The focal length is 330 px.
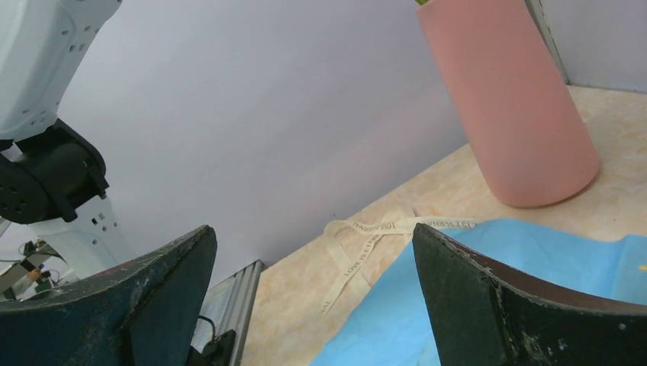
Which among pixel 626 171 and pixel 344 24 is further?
pixel 344 24

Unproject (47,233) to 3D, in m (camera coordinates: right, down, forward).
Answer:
(-0.302, 0.053, 0.356)

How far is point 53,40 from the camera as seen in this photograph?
26.4 centimetres

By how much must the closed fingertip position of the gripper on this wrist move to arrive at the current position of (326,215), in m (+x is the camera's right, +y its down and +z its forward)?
(0.009, 0.047, 0.592)

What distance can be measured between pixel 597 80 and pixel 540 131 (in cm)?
32.4

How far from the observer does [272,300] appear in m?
0.602

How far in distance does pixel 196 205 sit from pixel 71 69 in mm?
453

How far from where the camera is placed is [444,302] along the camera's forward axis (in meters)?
0.112

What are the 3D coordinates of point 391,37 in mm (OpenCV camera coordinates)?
(126, -274, 610)

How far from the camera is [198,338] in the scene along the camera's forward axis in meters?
0.643

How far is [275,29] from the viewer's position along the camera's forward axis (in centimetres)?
59.9

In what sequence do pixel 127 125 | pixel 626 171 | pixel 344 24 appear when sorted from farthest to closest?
1. pixel 127 125
2. pixel 344 24
3. pixel 626 171

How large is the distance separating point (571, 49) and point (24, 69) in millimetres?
750

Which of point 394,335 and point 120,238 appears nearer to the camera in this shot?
point 394,335

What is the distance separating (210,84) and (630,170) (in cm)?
64.6

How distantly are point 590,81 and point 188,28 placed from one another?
71.3 centimetres

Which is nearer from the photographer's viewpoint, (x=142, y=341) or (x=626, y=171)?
(x=142, y=341)

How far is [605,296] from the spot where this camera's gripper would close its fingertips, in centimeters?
28.2

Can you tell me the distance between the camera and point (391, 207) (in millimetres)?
589

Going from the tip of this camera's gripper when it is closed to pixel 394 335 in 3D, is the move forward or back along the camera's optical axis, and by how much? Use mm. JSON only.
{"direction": "forward", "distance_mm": 223}

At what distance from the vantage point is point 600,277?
0.953ft

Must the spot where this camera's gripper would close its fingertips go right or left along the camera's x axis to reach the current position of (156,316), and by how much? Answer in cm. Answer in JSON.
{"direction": "left", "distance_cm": 4.3}

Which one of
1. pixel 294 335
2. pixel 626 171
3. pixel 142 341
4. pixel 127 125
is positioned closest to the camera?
pixel 142 341

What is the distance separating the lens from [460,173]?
567mm

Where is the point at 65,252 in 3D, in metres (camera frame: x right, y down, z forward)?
(-0.293, 0.077, 0.371)

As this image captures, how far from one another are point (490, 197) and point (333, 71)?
359 millimetres

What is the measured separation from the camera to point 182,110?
2.129ft
